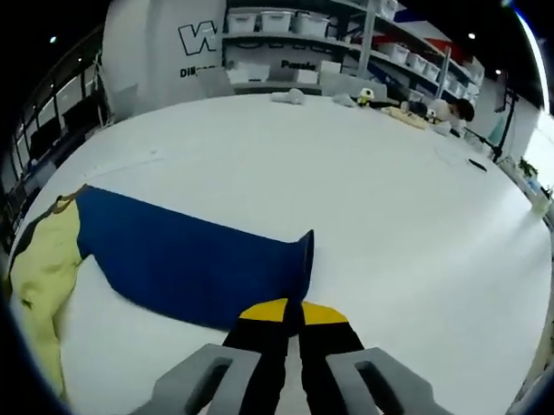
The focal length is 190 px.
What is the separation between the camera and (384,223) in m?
0.19

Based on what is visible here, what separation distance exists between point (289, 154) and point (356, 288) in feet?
0.77

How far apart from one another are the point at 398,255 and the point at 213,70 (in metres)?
1.51

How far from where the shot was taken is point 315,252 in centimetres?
16.7

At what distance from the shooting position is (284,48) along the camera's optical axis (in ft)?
5.87

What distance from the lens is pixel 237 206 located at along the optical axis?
21.1 cm

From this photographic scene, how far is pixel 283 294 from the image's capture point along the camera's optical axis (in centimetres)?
12.6

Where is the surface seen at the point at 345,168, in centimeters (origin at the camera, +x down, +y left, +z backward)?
(-6.0, -10.6, -27.9)

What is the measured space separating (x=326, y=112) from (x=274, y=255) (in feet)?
1.82

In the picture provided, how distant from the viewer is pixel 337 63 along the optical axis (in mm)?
1586

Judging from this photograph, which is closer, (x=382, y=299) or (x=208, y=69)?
(x=382, y=299)

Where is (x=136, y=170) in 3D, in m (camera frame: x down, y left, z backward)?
(-0.069, 0.261, -0.280)

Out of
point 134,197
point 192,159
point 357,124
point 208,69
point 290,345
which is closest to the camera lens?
point 290,345

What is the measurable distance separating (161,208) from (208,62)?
8.104 feet

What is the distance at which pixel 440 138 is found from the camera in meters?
0.58

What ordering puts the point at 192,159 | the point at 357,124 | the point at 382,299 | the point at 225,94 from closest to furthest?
the point at 382,299 < the point at 192,159 < the point at 357,124 < the point at 225,94

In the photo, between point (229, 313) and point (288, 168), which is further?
point (288, 168)

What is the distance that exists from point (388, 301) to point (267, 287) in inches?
4.01

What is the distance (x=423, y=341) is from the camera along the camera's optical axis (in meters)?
0.09

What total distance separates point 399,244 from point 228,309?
0.580 feet

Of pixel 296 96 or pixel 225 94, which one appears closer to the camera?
pixel 296 96

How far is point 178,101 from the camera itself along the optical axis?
1.96 metres

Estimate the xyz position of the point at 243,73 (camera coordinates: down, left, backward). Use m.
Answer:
(-1.400, 0.376, -1.630)
